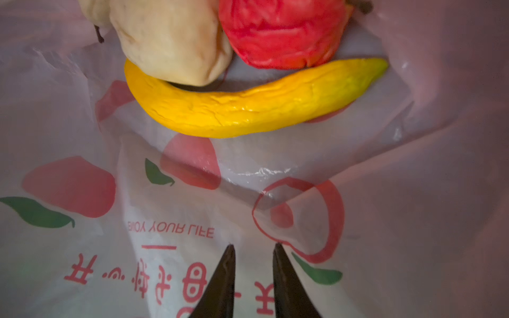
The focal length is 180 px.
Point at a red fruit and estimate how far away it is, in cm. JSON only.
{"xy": [281, 33], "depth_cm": 8.8}
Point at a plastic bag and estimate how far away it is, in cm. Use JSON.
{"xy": [413, 220], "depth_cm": 11.0}
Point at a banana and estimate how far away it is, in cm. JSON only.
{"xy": [248, 110], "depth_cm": 10.6}
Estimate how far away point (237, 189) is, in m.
0.141
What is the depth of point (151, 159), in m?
0.162
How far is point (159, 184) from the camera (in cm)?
15.8
